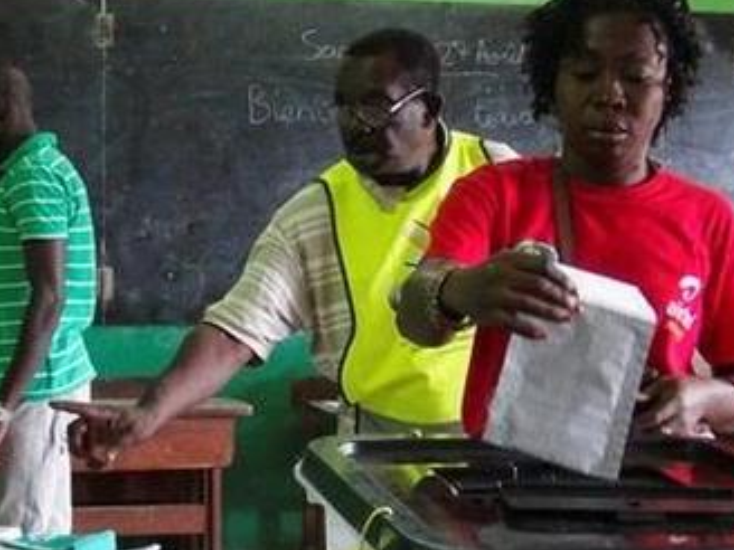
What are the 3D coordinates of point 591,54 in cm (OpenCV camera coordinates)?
(25, -24, 155)

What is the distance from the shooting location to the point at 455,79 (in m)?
5.32

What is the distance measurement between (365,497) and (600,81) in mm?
621

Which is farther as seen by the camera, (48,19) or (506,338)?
(48,19)

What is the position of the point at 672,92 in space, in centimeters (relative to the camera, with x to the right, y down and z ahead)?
(36, -22, 168)

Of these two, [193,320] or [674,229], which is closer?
[674,229]

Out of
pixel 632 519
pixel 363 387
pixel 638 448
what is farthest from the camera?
pixel 363 387

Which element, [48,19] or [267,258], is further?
[48,19]

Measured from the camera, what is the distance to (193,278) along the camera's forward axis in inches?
204

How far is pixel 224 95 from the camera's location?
5158mm

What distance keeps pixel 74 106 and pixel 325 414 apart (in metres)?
1.39

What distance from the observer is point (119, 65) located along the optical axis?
16.7ft

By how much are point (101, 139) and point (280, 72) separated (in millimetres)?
675

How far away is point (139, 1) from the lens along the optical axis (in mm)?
5095

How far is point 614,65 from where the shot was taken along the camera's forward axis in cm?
153

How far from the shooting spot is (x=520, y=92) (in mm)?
5357

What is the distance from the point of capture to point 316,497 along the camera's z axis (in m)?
1.31

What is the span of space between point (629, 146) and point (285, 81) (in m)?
3.72

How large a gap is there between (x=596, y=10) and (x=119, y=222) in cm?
372

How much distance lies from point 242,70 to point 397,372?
10.8 ft

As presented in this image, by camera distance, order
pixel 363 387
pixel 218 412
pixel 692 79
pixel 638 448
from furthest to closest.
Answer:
pixel 218 412 > pixel 363 387 > pixel 692 79 > pixel 638 448

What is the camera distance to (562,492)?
1.11 meters

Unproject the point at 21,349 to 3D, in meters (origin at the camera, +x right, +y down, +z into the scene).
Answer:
(-0.74, 0.16, 3.13)
